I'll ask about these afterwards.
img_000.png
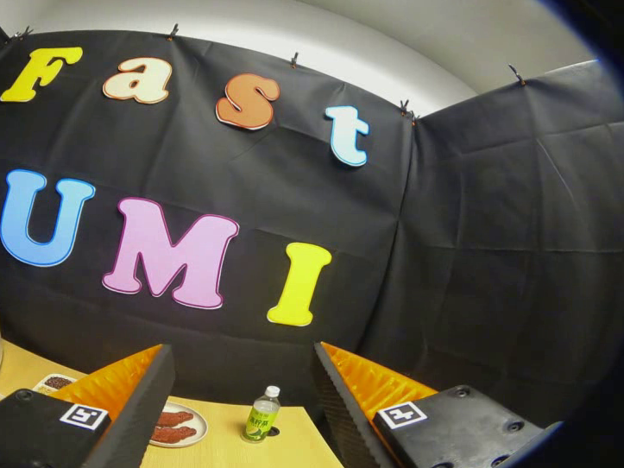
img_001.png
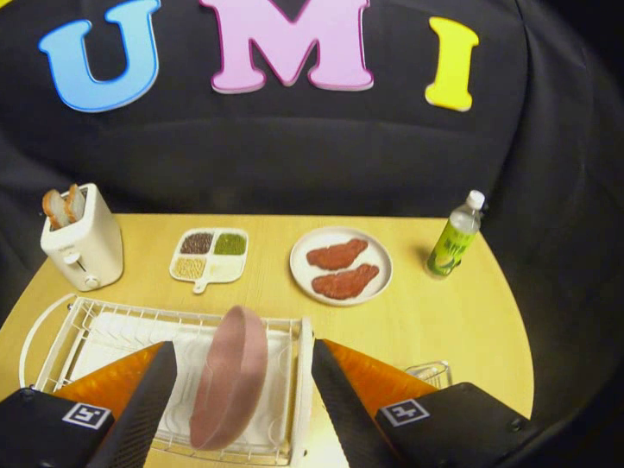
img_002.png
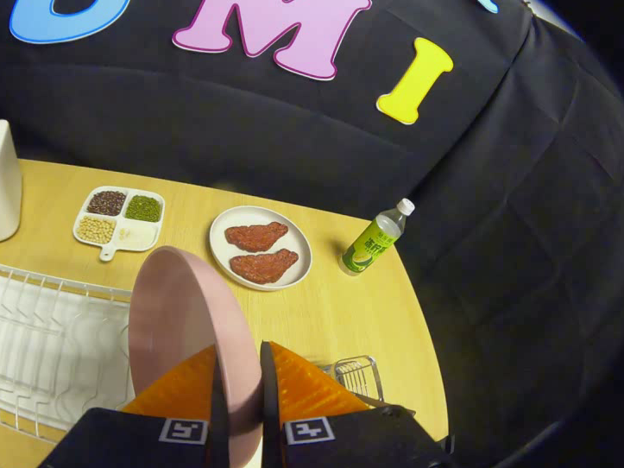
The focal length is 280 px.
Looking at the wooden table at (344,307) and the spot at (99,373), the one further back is the wooden table at (344,307).
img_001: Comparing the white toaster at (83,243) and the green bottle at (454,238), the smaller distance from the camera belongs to the white toaster.
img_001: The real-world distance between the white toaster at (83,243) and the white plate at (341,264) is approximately 48 centimetres.
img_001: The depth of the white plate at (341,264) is 55 centimetres.
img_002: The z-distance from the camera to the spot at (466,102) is 72 centimetres.
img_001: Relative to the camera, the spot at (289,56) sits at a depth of 48 centimetres.
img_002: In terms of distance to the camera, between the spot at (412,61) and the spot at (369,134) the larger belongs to the spot at (369,134).
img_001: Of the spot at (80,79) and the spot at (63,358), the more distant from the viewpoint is the spot at (80,79).
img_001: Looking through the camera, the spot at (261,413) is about 31 centimetres away.
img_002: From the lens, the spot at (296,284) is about 52 centimetres away.
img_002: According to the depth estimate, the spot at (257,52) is 45 centimetres from the camera.
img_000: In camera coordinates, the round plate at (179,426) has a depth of 47 centimetres.
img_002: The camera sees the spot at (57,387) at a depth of 18 centimetres.
